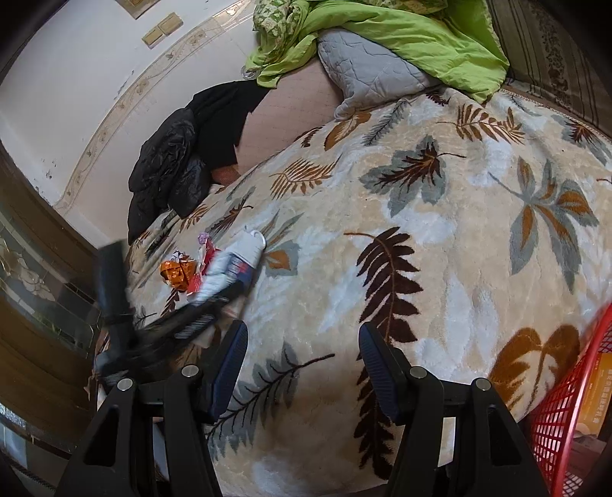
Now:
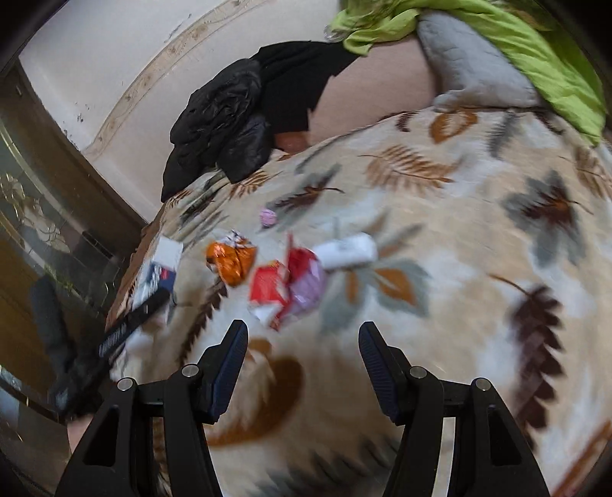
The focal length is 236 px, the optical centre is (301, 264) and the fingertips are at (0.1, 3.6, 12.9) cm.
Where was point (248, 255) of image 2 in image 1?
[188, 266]
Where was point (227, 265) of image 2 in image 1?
[174, 275]
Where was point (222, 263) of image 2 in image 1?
[171, 275]
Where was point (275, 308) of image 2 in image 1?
[203, 295]
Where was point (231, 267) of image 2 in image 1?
[177, 276]
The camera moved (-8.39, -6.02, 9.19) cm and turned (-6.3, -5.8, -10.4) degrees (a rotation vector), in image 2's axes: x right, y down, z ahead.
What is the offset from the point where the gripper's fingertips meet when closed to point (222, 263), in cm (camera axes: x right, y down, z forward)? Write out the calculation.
In image 1: (171, 275)
Lens distortion: too large to triangulate
Depth by eye ≈ 29.3 cm
Right of the camera ≈ -10.3 cm
Down from the camera ≈ 0.0 cm
From the fingertips = (right, down, depth) - fingertips = (-10.3, 0.0, 29.3) - (0.1, 3.6, 12.9) = (-10.4, -3.6, 16.4) cm
Would the fingertips close on that exact spot? no
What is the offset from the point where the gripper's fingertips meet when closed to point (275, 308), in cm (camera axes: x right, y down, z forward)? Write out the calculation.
In image 1: (203, 295)
Lens distortion: small
With the camera's turn undone = (203, 295) rotated by (6.3, 5.8, 10.4) degrees = (229, 253)
Parallax in y = 253 - 308 = -55 px
Pixels from centre = 253 - 264 = -11 px
Depth = (focal length × move down - pixels from centre × move ahead) / parallax = (236 × (-6.02) - (-11) × 9.19) / (-55) = (-1420.72 - (-101.09)) / (-55) = -1319.63 / (-55) = 24.0 cm
Right of the camera ≈ -2.8 cm
Down from the camera ≈ 4.6 cm
From the fingertips = (right, down, depth) - fingertips = (-2.8, 4.6, 24.0) - (0.1, 3.6, 12.9) = (-2.9, 1.0, 11.1) cm
Would the fingertips close on that exact spot? no
